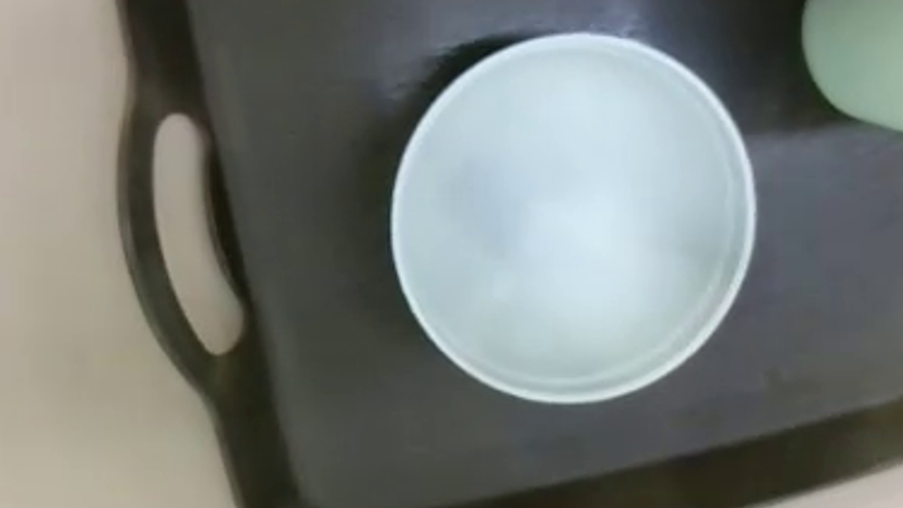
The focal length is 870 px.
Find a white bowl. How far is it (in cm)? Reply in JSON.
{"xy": [571, 217], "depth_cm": 30.2}
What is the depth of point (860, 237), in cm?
33.9
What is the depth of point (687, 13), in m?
0.303
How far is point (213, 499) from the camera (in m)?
0.325
